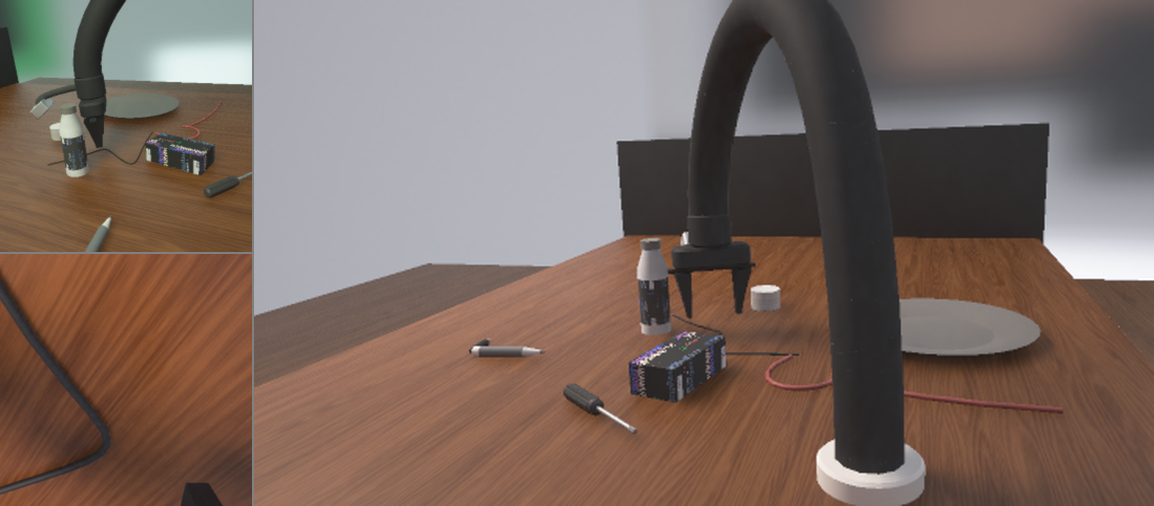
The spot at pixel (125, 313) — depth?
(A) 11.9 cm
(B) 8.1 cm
A
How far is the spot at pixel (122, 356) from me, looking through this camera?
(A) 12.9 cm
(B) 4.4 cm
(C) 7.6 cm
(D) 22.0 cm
A
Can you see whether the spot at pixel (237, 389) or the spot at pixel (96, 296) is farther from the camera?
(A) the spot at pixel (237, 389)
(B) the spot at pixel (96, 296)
A
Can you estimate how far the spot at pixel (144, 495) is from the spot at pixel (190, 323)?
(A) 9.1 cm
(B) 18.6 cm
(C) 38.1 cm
A
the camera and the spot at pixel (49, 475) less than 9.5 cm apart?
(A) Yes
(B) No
B
